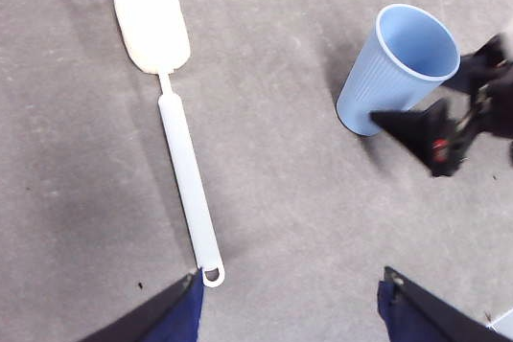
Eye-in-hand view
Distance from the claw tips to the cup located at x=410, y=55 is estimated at 33.7 centimeters.
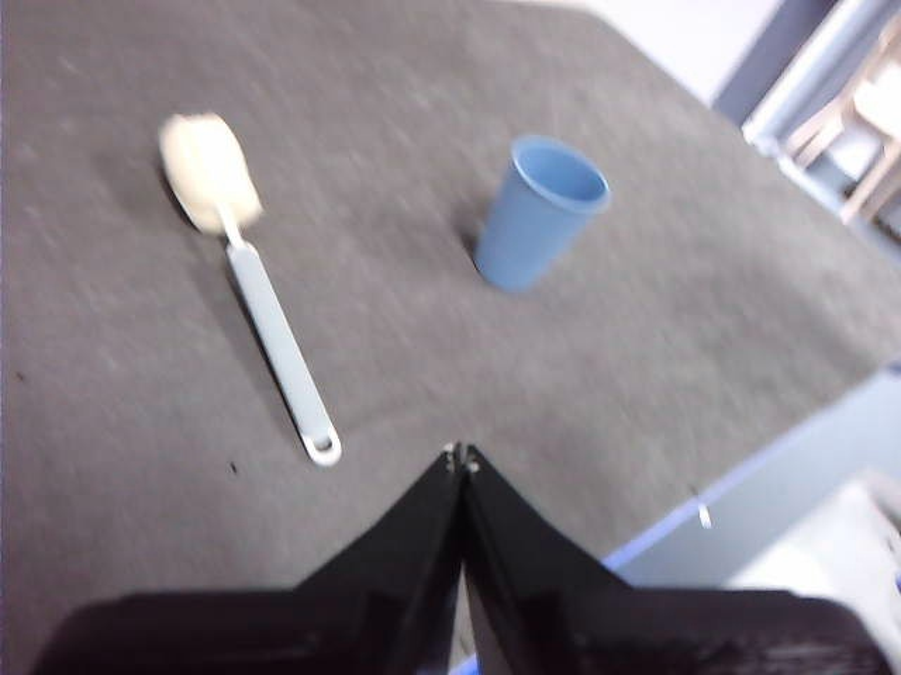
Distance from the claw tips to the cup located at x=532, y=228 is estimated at 36.1 centimeters.
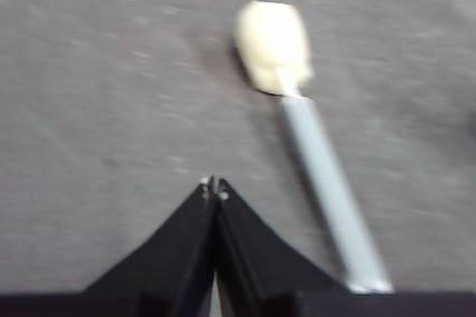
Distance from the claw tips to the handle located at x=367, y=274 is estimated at 17.4 centimeters.
